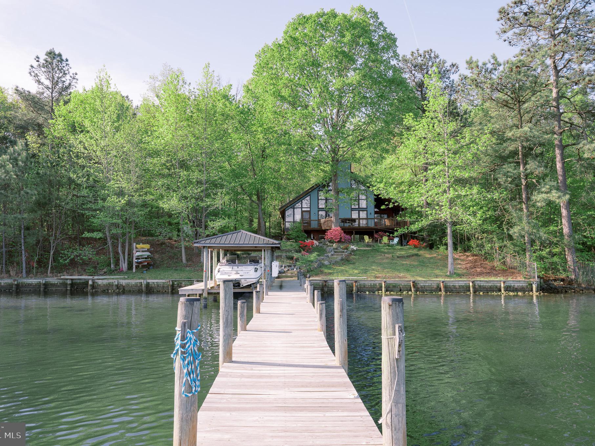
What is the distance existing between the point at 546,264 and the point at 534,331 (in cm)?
1578

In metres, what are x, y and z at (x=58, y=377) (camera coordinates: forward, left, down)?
(9.48, 5.56, 3.59)

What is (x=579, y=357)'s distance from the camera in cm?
1161

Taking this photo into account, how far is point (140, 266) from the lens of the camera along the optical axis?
3320 cm

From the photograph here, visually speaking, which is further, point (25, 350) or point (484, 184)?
point (484, 184)

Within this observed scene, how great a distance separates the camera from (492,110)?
30364 millimetres

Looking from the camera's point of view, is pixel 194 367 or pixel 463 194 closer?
pixel 194 367

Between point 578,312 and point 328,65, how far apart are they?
1018 inches

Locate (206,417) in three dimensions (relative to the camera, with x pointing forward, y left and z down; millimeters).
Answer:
(5148, 1146, 2442)

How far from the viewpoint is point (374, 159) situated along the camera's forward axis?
1478 inches

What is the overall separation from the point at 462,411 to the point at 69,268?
33569 mm

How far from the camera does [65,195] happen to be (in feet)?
110

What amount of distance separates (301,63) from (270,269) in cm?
1930

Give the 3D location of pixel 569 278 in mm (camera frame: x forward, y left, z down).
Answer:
(27381, -17764, 3630)

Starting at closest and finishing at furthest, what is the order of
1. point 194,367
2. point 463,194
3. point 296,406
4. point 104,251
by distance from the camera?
point 194,367
point 296,406
point 463,194
point 104,251

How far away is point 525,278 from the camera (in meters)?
27.7

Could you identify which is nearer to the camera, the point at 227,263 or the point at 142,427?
the point at 142,427

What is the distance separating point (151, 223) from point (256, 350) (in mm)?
29092

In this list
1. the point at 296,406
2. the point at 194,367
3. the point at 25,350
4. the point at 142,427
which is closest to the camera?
the point at 194,367

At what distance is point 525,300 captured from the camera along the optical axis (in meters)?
23.4

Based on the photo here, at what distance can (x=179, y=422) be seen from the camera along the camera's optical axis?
4042mm

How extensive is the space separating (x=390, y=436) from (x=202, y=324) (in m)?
13.3

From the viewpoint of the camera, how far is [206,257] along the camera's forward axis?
2325 centimetres
